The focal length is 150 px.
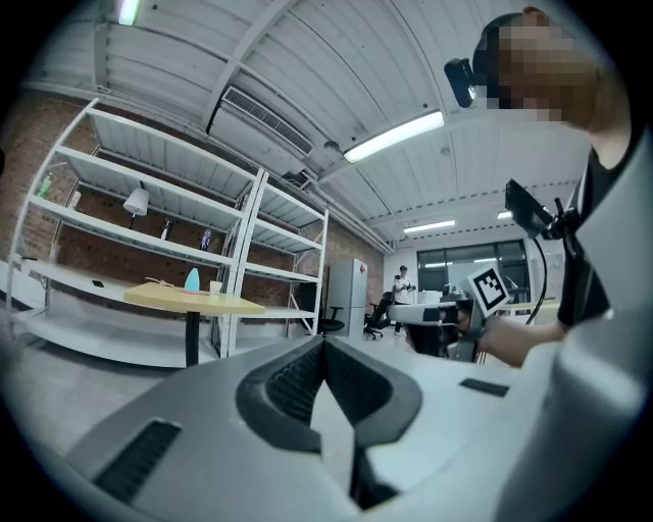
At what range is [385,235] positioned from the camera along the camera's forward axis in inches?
175.40

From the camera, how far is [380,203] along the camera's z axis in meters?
3.048

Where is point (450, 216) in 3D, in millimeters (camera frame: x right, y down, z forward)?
(2973, -1068, 2992)

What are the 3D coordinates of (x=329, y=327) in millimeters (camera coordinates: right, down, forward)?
(51, 852, 1885)

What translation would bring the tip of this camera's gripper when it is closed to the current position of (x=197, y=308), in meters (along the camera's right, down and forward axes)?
(-0.486, 0.123, 0.358)

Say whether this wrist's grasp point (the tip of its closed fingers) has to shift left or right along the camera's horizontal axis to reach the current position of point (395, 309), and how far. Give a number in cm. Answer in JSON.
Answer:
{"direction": "right", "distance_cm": 9.1}

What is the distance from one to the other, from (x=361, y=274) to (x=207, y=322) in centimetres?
236.9

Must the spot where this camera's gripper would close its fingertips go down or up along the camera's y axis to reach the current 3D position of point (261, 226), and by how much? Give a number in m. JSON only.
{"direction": "up", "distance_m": 0.379}

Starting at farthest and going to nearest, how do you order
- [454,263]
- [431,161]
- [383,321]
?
[454,263], [383,321], [431,161]

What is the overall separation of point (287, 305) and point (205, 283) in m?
1.137

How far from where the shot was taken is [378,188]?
2.613 m

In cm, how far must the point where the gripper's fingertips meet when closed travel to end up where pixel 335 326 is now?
202.1

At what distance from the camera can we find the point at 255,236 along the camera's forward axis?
172.8 cm

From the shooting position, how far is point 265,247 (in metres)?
2.025

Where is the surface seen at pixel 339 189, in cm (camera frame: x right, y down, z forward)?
(27.3, -139.5, 279.4)

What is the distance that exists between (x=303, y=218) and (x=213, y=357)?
72.78 inches

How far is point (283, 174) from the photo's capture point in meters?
2.098

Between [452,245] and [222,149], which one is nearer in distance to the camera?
[222,149]

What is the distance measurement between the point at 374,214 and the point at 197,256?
11.487 feet

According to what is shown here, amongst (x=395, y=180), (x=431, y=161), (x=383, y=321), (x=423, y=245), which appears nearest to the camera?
(x=431, y=161)

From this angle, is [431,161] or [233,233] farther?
[431,161]

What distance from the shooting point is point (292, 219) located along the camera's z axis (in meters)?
2.122

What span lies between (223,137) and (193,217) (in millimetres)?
1100

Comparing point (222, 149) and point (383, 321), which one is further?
point (383, 321)

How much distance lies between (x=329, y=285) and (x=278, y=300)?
3.292ft

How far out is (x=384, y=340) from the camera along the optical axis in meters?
2.741

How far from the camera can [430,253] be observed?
4.282 m
